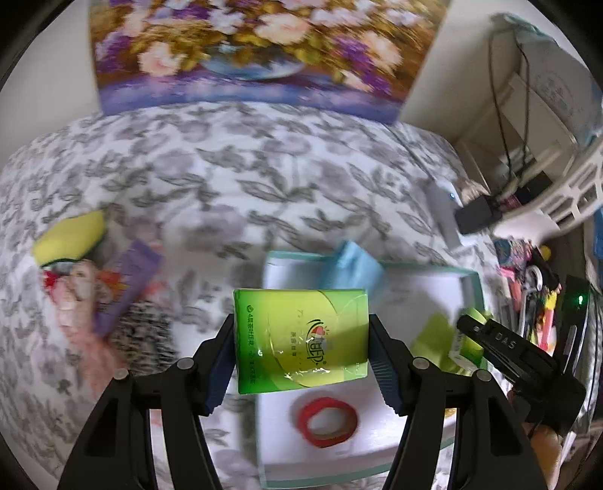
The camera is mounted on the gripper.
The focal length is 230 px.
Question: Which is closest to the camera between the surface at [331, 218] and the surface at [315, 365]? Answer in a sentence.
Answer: Looking at the surface at [331, 218] and the surface at [315, 365], the camera sits closer to the surface at [315, 365].

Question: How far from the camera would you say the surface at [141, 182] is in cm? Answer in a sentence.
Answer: In this image, the depth of the surface at [141, 182] is roughly 23.4 centimetres.

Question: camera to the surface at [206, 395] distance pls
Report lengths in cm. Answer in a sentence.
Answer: In this image, the depth of the surface at [206, 395] is roughly 6.4 centimetres.

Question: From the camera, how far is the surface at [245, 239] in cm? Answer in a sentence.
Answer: The distance between the camera and the surface at [245, 239] comes out to 23.8 centimetres.

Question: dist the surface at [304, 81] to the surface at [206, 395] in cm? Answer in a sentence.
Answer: A string stretched from the surface at [304, 81] to the surface at [206, 395] would measure 41.1 centimetres.

